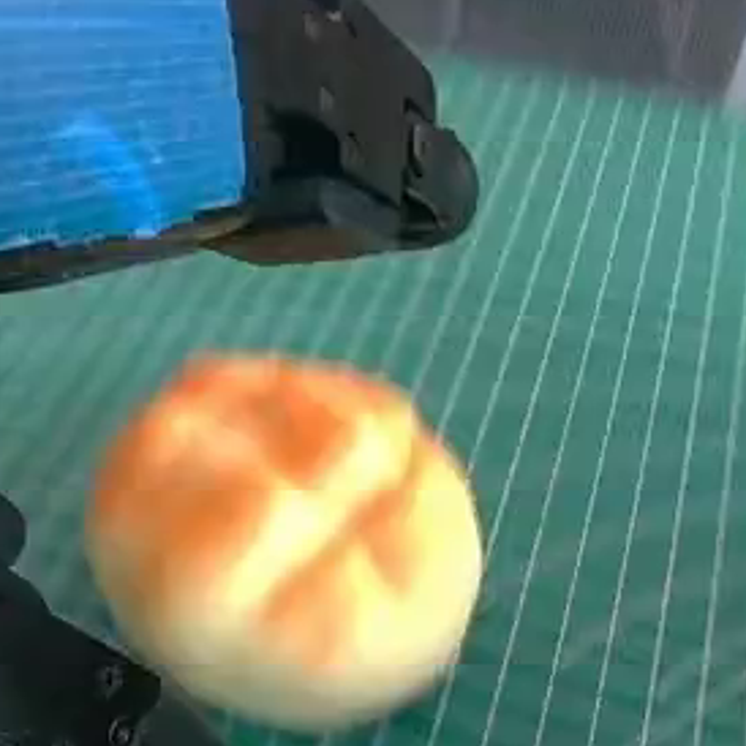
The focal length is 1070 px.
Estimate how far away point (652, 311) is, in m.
0.298
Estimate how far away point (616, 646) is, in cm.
22.4
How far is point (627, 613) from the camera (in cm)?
23.0
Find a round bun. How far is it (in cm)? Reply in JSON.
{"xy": [287, 540], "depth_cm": 19.3}
